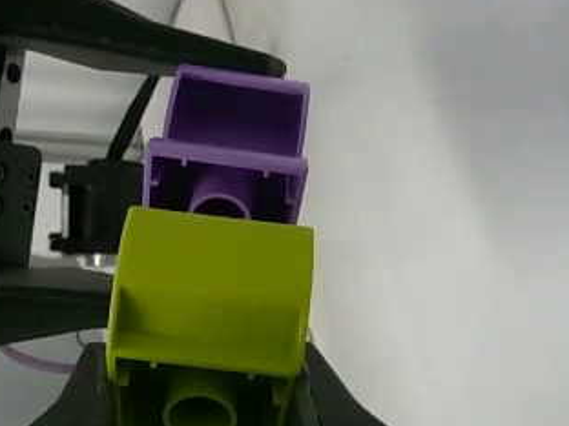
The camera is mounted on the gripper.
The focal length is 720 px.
Query: What is the distance between the surface at <568, 26> and the surface at <243, 37>, measured point to point? Roughly is fine.
Result: 375 millimeters.
Query: For the log: distance between the surface at <498, 128> and the surface at <343, 392>? Roughly is fine.
Result: 277 millimeters.
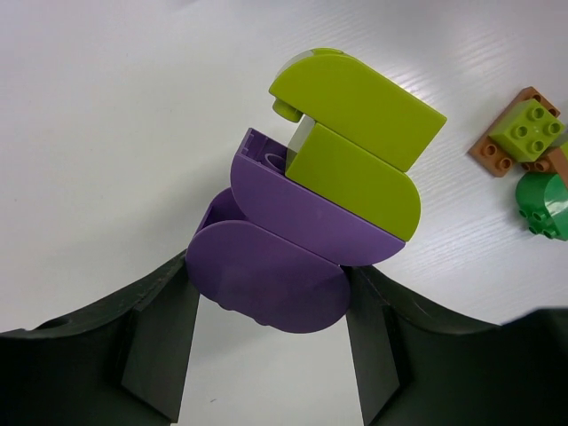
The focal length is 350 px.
Query: What is the distance between the surface at <351, 187> and the surface at <146, 199>, measured point to point? Roughly is fine.
Result: 217 millimeters.
Query: For the log: distance between the surface at <221, 312> and the surface at <232, 30>? Roughly is fine.
Result: 224 millimeters.
